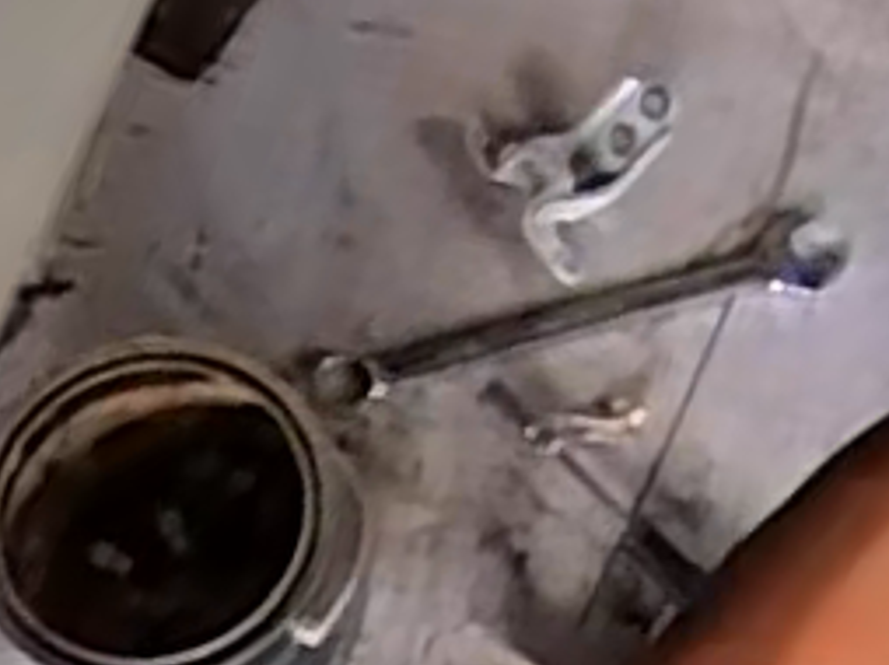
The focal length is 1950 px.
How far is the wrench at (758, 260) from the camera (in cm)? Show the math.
Edges: (300, 377), (849, 240)
Actual size across the view ≈ 29.8 cm
Apparent size = √((849 − 300)² + (377 − 240)²) = 566 px
Depth = focal length × actual size / apparent size = 1950 × 29.8 / 566 = 102.7 cm
